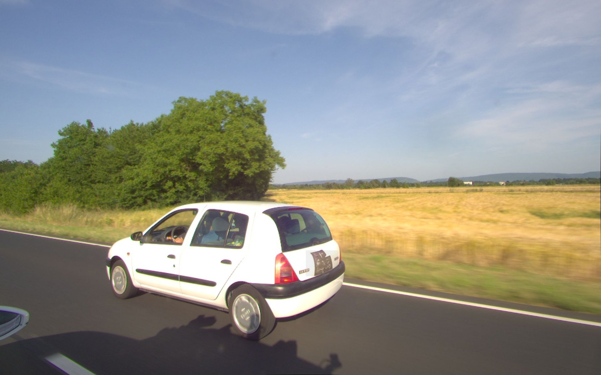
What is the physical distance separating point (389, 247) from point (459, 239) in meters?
1.84

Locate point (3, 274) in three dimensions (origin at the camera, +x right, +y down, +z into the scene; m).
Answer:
(-5.72, 1.50, 5.91)

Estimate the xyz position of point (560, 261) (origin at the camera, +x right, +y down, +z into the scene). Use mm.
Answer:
(5756, 1448, 6804)

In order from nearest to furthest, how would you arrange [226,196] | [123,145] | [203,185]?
[203,185] → [226,196] → [123,145]

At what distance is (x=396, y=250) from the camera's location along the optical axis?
867 centimetres

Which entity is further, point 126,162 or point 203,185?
point 126,162

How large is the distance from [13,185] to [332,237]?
40.5 meters

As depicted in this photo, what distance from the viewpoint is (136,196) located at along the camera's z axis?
102 feet

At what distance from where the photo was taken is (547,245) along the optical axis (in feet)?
23.9

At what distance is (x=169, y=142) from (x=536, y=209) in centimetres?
2955

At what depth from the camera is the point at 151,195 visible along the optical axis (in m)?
28.1

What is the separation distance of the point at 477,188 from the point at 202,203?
62368mm

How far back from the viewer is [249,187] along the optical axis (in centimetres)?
3493

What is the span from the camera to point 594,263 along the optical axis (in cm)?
655

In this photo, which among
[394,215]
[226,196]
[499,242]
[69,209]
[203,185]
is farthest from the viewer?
[226,196]

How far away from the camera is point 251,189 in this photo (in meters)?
38.5

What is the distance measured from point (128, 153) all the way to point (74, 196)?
6.78 meters

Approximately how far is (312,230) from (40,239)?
11950 millimetres

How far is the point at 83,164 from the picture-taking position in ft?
114

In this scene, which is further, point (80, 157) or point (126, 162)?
point (80, 157)

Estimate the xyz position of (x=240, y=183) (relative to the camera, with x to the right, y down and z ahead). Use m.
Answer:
(-6.89, -1.10, 34.91)

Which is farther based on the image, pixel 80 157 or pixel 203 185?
pixel 80 157

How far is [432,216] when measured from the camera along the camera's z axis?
17.2m
